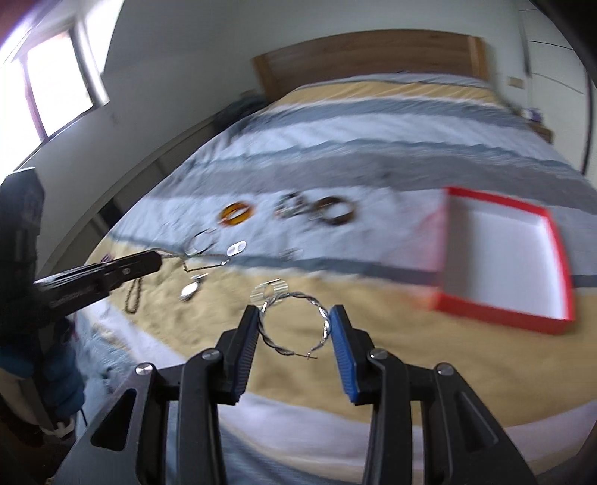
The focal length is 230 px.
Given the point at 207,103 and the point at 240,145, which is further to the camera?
the point at 207,103

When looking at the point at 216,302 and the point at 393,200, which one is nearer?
the point at 216,302

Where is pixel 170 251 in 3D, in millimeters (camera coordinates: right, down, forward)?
(-269, 0, 441)

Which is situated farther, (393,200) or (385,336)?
(393,200)

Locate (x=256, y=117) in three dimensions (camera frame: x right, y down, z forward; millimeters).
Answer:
(-244, -836, 1245)

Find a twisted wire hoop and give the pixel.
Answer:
(294, 322)

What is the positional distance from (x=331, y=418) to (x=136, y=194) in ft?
5.302

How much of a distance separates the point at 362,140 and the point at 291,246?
16.58 inches

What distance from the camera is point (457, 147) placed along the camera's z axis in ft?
1.450

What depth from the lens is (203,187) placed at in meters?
0.638

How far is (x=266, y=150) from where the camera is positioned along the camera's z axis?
717 mm

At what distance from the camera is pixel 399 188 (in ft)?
1.237

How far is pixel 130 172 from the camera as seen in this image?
115.0cm

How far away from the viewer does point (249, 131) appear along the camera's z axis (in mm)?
1058

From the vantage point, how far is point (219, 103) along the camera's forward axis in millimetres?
1722

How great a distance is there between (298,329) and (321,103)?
1289 mm

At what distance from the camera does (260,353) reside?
0.239 metres

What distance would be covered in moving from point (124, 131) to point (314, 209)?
4.831 feet
